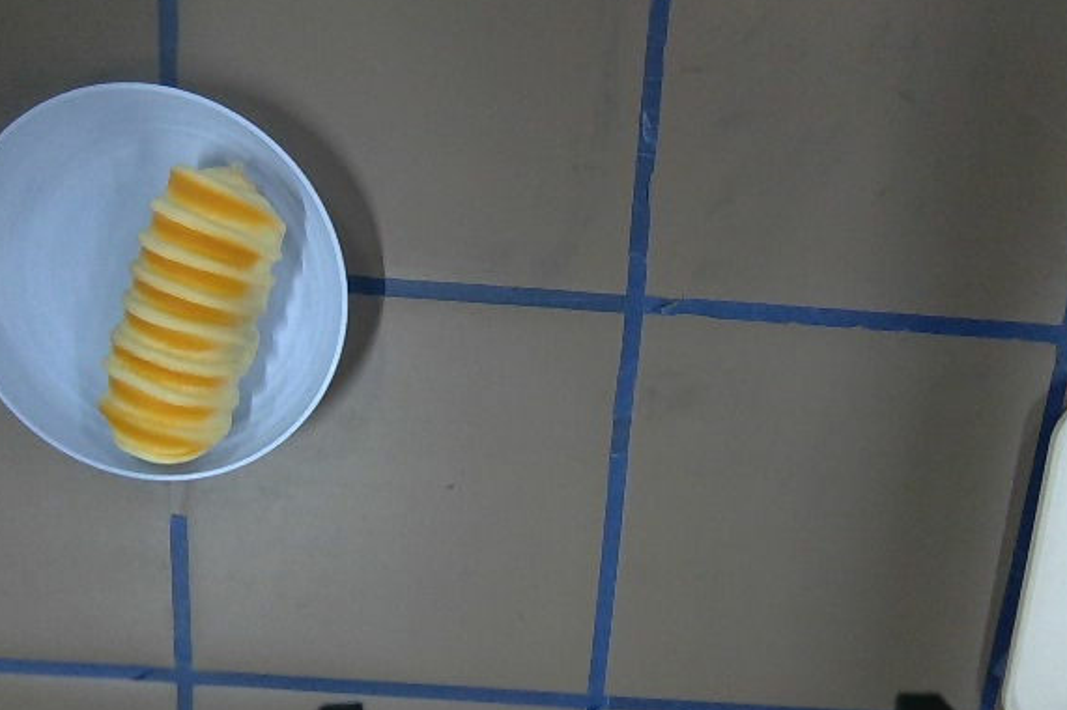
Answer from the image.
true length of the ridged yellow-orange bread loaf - 0.154 m
